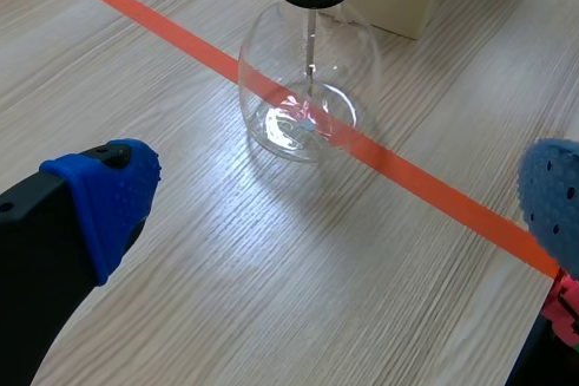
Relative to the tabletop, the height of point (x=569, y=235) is 7.2 in.
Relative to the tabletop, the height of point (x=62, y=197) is 7.8 in.
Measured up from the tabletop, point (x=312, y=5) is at 4.6 in.
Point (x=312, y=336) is 0.0 in above the tabletop.
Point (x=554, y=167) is 7.4 in above the tabletop.
